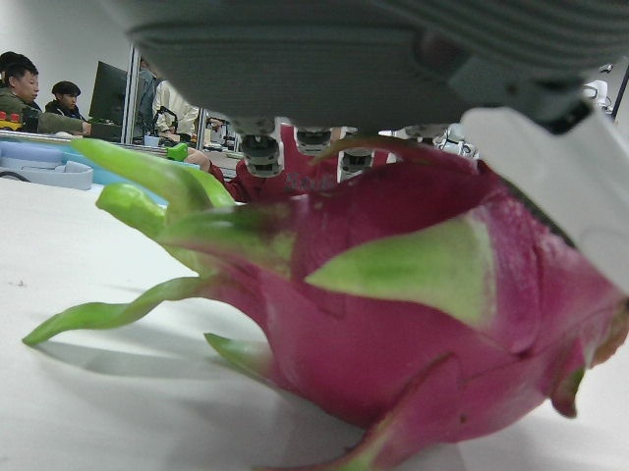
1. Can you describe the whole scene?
A pink and green dragon fruit fills much of the view, resting on a white tabletop with a grey and white robotic hand above it. In the background, several people are in a room with a dark monitor, and someone in red is behind the fruit.
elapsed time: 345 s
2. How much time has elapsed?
The elapsed time is 345 s.
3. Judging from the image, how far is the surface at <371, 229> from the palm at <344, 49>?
6.4 cm
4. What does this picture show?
A pink dragon fruit with green-tipped scales lies on a white surface beneath a grey robotic hand.
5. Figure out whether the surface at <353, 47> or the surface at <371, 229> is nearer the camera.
the surface at <353, 47>
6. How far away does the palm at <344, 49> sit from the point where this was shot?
7.8 cm
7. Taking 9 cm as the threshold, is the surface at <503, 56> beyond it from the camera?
no
